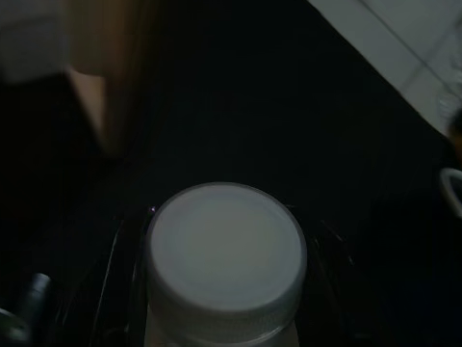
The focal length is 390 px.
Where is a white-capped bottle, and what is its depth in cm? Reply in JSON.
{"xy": [227, 263], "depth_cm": 7.7}
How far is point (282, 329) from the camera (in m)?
0.078
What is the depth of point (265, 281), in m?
0.074
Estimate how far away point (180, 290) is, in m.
0.073
